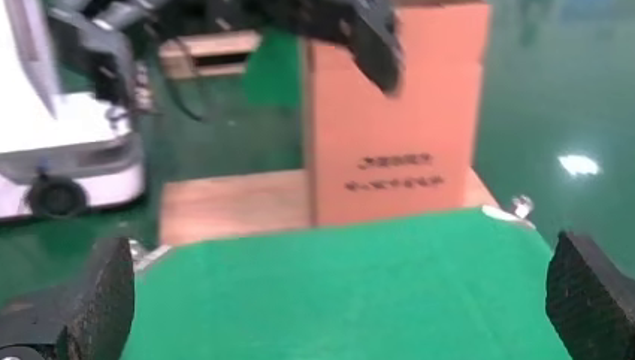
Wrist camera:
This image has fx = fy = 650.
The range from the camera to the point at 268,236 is 100 centimetres.
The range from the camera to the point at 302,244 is 97 centimetres.
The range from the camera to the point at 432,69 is 157 centimetres.
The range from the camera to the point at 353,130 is 164 centimetres.
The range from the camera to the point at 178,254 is 96 centimetres.
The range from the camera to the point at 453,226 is 100 centimetres.
